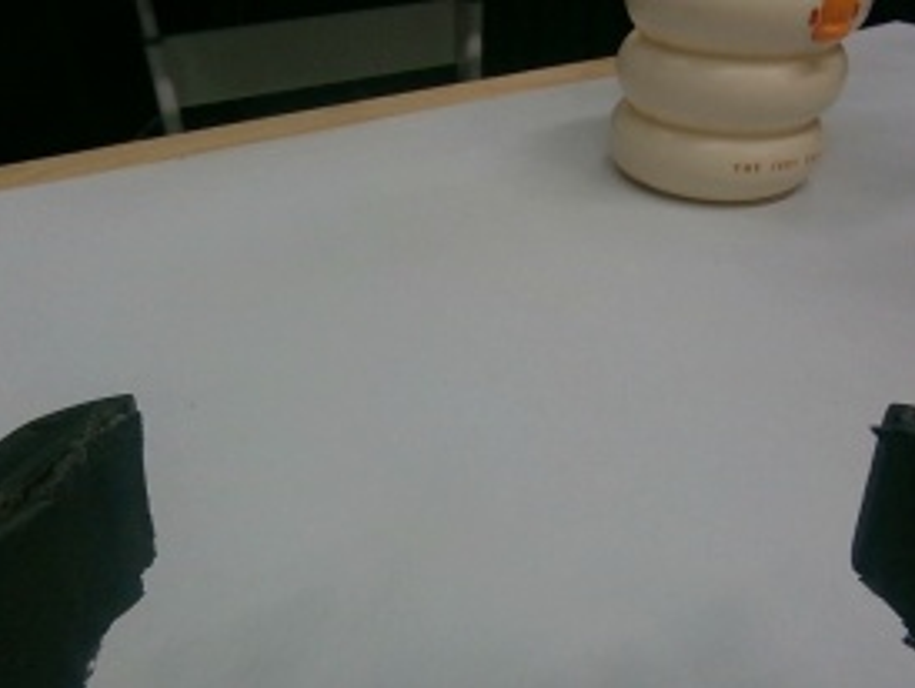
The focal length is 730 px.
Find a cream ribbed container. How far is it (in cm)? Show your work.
Pixel: (733, 65)
Endpoints: (622, 101), (833, 101)
Size in pixels = 833 - 622 = 211 px
Physical size ~ 9.1 cm
Depth = focal length * physical size / size in pixels = 730 * 9.1 / 211 = 31.5 cm
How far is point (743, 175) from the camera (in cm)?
32.9
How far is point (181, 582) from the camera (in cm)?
18.4
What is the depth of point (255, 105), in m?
1.729
